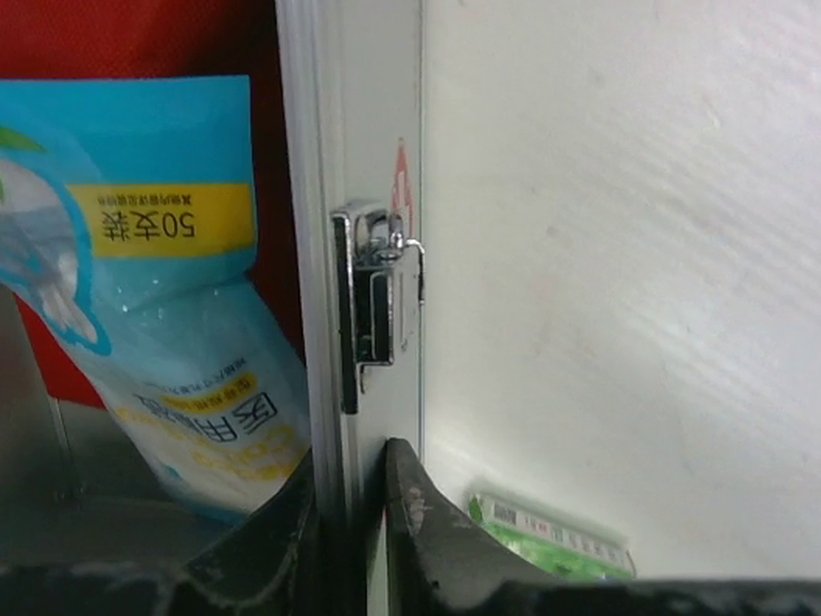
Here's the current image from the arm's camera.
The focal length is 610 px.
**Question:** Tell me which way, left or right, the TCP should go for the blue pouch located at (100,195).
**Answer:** left

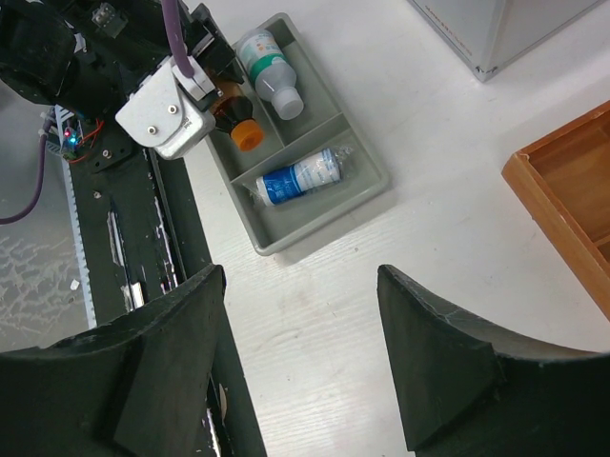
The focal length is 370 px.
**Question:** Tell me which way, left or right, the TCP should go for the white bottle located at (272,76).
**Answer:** left

